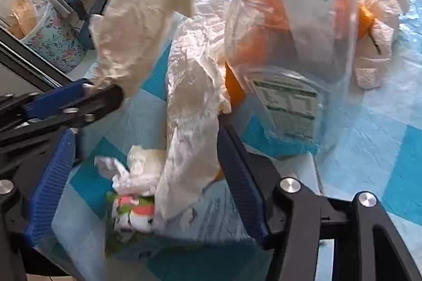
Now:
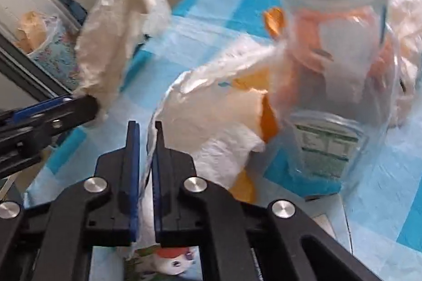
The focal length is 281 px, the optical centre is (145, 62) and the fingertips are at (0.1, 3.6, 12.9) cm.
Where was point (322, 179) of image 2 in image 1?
[297, 141]
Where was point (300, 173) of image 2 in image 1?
[274, 135]
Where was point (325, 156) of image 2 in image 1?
[292, 115]
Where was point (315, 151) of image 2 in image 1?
[280, 110]
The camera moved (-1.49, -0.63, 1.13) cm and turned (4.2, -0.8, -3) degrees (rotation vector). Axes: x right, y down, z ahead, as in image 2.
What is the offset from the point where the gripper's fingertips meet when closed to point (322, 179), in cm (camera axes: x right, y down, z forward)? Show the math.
Match in image 1: (297, 141)
Lens distortion: too large to triangulate
Depth ≈ 13.7 cm
Right of the camera ≈ 11.0 cm
Down from the camera ≈ 7.3 cm
From the fingertips = (right, down, depth) − fingertips = (11.0, 7.3, 13.7) − (0.1, 3.6, 12.9) = (10.9, 3.7, 0.8) cm
Would the fingertips close on that exact spot? no
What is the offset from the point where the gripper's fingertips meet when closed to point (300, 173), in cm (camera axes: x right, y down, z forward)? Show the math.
Match in image 1: (274, 135)
Lens distortion: too large to triangulate
Depth ≈ 14.5 cm
Right of the camera ≈ 9.6 cm
Down from the camera ≈ 6.9 cm
From the fingertips = (right, down, depth) − fingertips = (9.6, 6.9, 14.5) − (0.1, 3.6, 12.9) = (9.5, 3.3, 1.6) cm
Would the fingertips close on that exact spot? no
